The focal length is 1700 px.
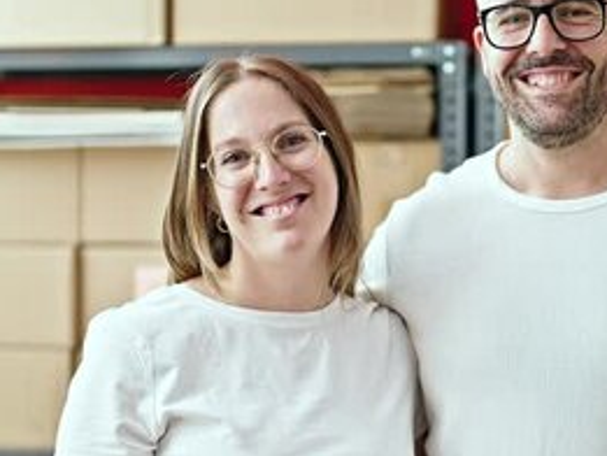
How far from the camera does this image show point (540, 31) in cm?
172

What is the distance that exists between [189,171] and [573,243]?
0.40m

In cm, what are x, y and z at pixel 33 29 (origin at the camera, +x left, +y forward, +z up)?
(47, 305, 35)

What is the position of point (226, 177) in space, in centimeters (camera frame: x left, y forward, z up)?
(8, 173, 5)

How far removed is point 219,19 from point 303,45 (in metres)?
0.15

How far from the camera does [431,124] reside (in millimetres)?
2931

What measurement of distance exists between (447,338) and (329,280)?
0.14m

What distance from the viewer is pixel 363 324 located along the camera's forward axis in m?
1.76

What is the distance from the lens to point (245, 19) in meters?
2.96

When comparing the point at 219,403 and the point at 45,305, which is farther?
the point at 45,305

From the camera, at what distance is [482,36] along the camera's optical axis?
1.77 meters

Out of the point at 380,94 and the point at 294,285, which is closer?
the point at 294,285

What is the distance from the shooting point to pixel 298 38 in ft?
9.66

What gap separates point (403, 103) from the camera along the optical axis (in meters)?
2.91

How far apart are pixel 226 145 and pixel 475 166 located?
0.94ft

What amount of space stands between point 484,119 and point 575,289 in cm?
125

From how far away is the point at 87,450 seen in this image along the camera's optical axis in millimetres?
1612

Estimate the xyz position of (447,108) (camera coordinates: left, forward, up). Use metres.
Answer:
(-0.25, 2.92, 0.21)

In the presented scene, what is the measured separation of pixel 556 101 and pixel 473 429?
343mm

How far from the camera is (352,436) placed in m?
1.66

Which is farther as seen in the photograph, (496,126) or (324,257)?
(496,126)
